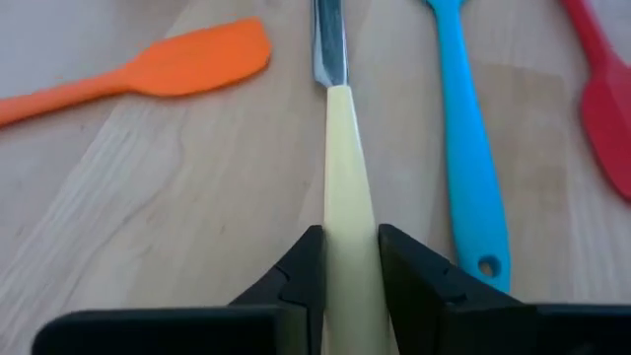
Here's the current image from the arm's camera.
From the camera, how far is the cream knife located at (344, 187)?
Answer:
Maybe 99 mm.
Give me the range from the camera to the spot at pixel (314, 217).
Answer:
It's roughly 98 mm from the lens.
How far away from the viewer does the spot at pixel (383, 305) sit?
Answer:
The spot at pixel (383, 305) sits about 86 mm away.
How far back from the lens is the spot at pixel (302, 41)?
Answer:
It's about 123 mm away.
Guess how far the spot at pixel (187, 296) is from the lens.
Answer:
91 mm or so.
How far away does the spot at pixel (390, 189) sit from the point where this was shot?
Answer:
99 mm.
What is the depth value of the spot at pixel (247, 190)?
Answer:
It's about 101 mm away.
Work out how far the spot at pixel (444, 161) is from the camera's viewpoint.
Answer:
102 mm.
